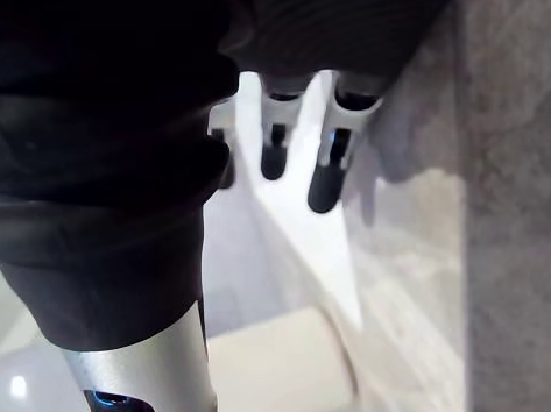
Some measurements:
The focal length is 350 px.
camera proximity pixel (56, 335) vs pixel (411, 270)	Pixel (56, 335)
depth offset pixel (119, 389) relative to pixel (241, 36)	2.1 centimetres
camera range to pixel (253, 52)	8.0 centimetres
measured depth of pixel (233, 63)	6.5 centimetres
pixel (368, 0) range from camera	7.1 centimetres
